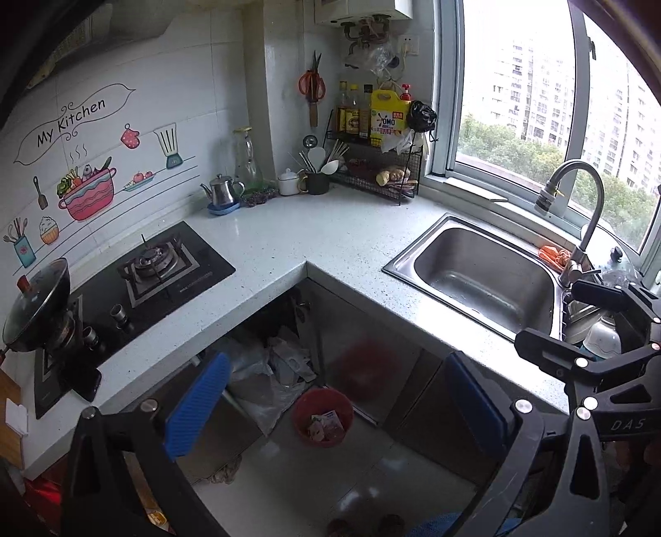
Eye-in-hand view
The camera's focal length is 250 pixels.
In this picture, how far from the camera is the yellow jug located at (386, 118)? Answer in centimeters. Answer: The estimated depth of the yellow jug located at (386, 118) from the camera is 69.4cm.
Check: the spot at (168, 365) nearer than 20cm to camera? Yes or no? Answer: No.
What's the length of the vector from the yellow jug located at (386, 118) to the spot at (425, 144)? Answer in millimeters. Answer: The distance from the yellow jug located at (386, 118) to the spot at (425, 144) is 157mm.
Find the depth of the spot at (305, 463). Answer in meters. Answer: The distance between the lens and the spot at (305, 463) is 0.848m.
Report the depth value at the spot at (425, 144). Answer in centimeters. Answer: The spot at (425, 144) is at a depth of 67.1cm.
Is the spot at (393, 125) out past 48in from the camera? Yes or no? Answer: No.
